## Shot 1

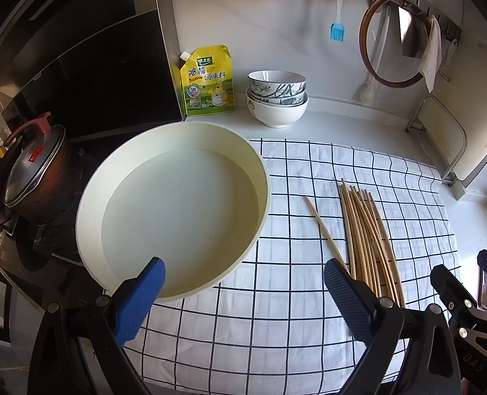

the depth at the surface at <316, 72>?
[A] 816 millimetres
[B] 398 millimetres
B
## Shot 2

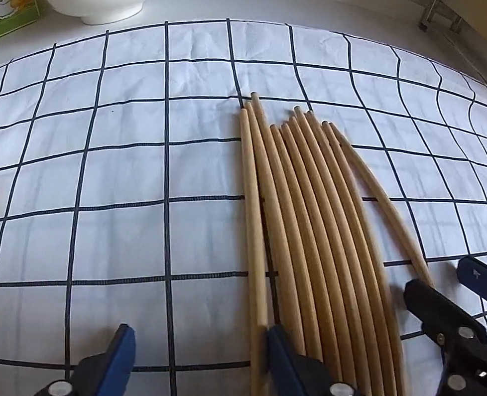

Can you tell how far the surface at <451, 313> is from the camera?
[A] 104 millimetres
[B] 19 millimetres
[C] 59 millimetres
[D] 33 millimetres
A
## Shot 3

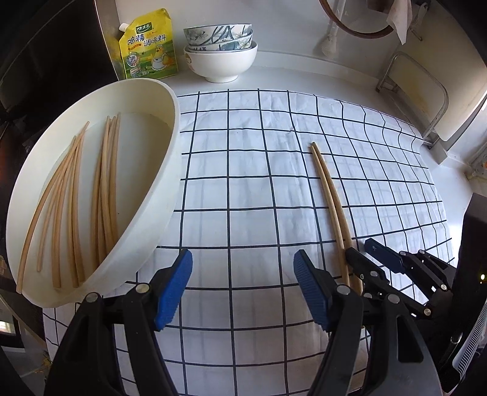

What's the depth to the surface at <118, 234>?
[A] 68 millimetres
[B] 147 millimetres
B
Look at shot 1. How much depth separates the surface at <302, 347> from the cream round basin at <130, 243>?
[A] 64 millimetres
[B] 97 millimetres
A
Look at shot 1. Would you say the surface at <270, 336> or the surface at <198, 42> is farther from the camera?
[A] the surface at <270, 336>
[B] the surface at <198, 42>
B
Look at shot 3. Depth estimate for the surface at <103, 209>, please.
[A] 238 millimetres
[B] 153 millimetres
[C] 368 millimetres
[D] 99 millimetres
B
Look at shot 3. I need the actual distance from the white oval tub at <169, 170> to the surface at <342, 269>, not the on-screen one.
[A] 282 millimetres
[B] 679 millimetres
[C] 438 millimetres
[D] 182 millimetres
D
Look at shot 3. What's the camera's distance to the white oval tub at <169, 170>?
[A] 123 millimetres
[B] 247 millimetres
A
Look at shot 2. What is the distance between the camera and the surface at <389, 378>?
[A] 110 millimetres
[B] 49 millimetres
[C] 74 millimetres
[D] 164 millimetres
A
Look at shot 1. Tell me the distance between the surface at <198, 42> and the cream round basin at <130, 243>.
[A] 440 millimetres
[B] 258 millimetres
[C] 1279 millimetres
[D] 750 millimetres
A
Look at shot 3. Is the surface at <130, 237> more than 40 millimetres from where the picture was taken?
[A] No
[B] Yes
B
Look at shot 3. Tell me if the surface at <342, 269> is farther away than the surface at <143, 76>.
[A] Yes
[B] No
B
